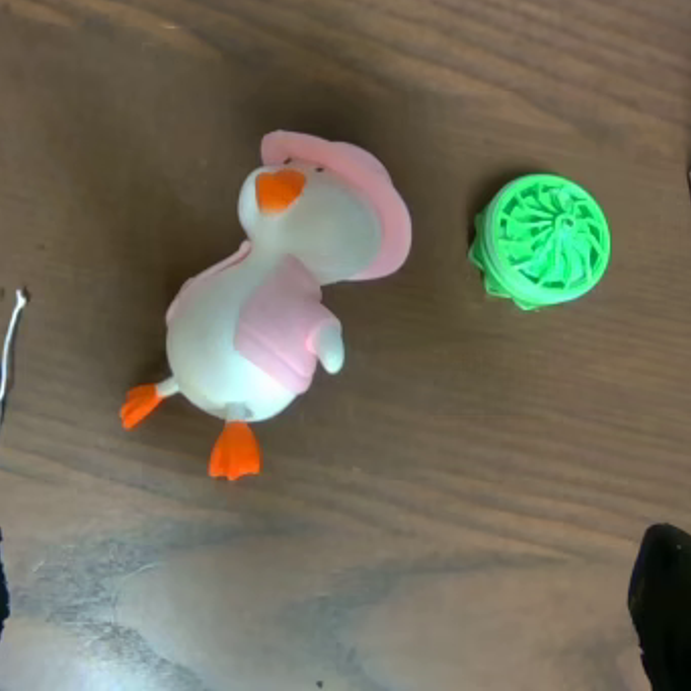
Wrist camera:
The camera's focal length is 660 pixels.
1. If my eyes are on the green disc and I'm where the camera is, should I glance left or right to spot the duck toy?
left
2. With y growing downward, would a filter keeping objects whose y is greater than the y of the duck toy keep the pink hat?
no
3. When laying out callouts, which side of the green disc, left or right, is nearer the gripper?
left
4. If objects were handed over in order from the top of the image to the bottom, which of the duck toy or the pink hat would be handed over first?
the pink hat
